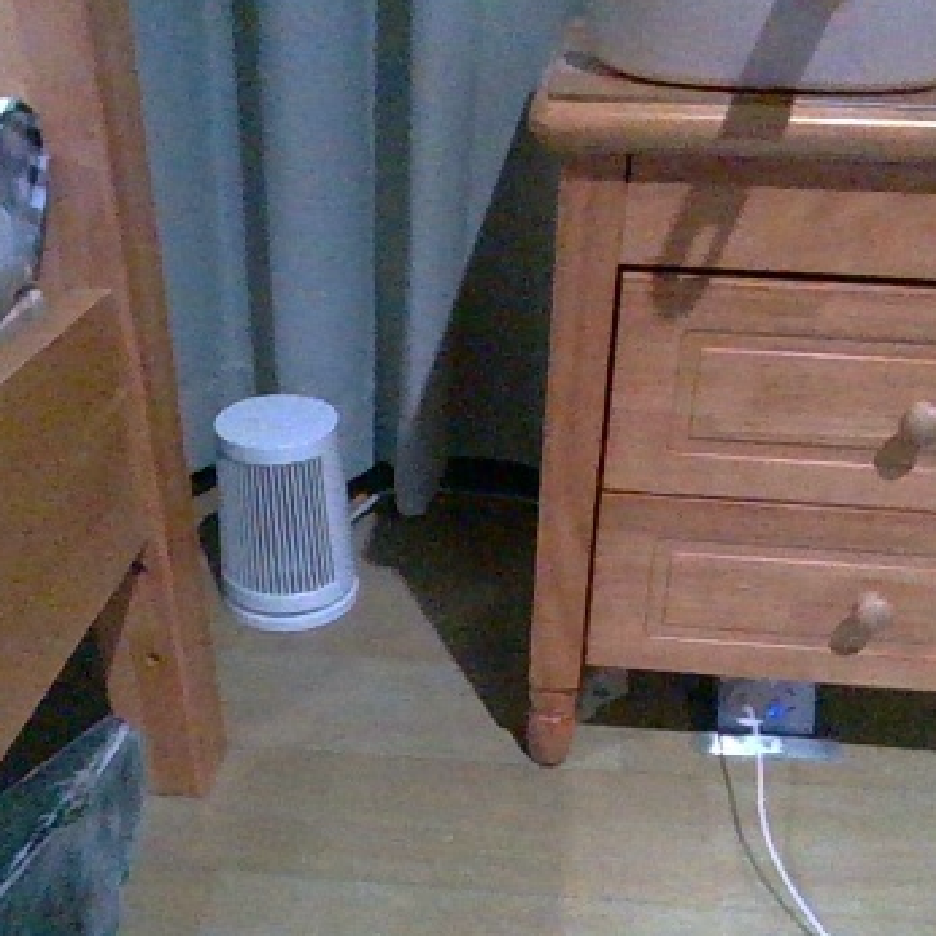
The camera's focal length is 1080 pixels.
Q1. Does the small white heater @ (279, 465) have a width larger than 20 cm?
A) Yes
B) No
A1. B)

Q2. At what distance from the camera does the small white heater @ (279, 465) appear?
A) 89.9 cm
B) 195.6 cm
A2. A)

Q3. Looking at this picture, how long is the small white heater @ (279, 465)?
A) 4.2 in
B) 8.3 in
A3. B)

